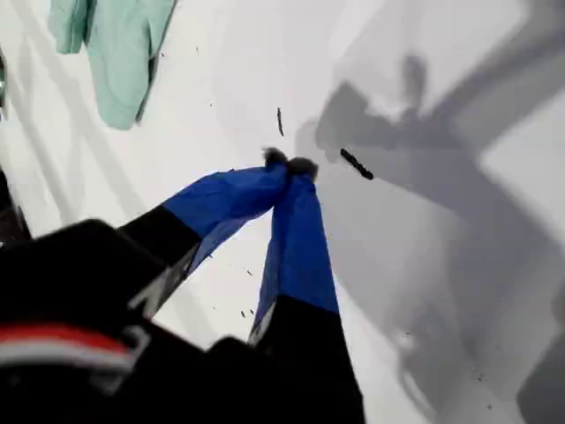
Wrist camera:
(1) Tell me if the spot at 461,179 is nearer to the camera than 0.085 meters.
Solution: no
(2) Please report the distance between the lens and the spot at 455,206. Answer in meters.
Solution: approx. 0.127 meters
